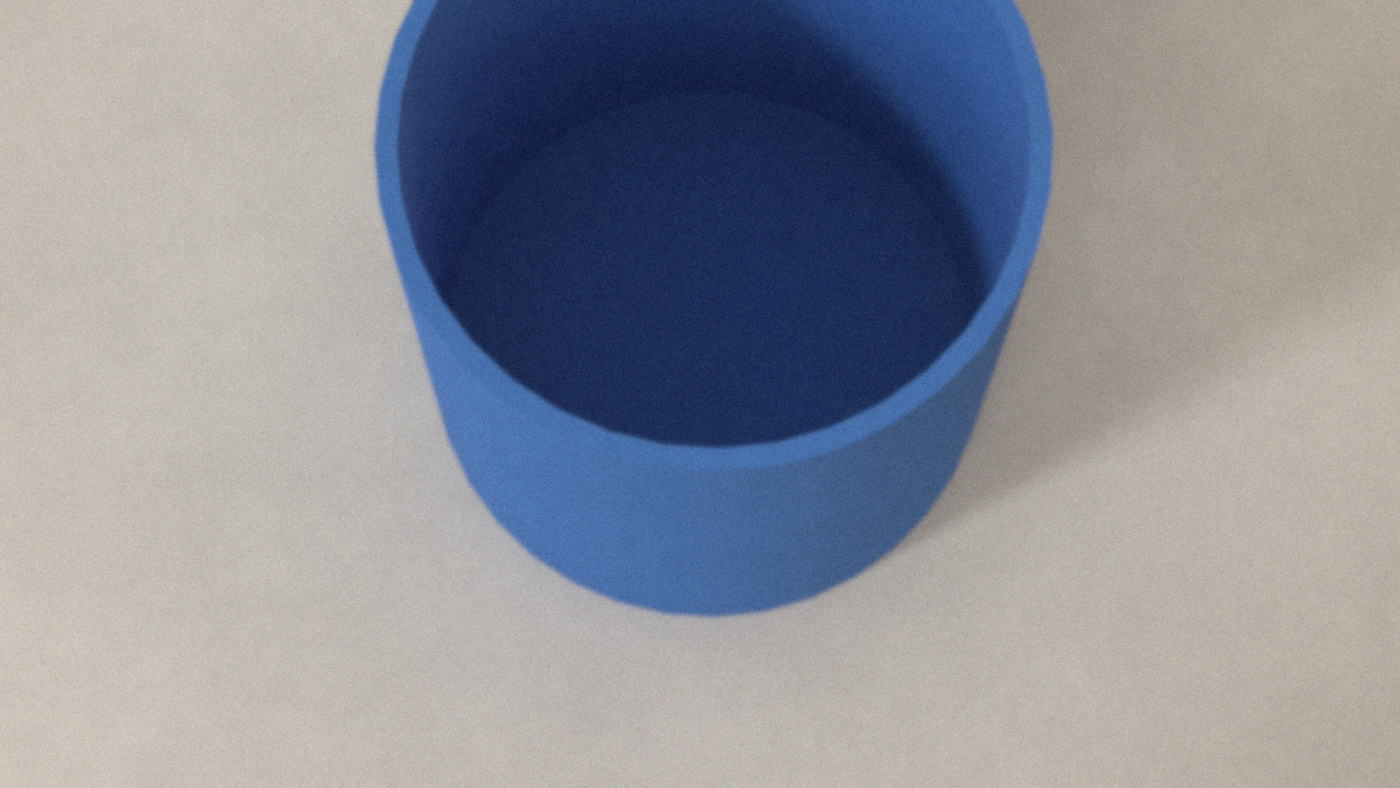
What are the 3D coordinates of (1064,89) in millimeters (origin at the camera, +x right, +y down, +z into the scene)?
(60, -50, 537)

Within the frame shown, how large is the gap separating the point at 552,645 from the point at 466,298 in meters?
0.058

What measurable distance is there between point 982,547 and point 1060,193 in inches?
2.39

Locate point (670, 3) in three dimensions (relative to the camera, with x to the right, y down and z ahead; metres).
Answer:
(-0.004, -0.059, 0.493)

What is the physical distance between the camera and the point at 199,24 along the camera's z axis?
0.540m

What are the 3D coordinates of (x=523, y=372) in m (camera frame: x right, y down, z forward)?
(-0.028, -0.003, 0.521)

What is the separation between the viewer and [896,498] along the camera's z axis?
18.68 inches

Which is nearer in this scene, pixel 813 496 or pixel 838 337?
pixel 813 496

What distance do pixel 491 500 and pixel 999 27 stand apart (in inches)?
4.69

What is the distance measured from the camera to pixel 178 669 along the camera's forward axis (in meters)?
0.512

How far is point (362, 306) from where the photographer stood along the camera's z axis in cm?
52.7

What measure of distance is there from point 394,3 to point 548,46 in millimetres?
60

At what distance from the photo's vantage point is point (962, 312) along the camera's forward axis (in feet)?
1.717

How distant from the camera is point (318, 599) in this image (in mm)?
515

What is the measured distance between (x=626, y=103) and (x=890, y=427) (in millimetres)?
127

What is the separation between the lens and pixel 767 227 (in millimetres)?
527

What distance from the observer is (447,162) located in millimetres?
482

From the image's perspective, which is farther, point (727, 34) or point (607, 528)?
point (727, 34)

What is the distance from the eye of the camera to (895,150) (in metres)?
0.522

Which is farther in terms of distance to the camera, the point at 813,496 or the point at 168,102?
the point at 168,102

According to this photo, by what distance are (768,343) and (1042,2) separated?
76 mm
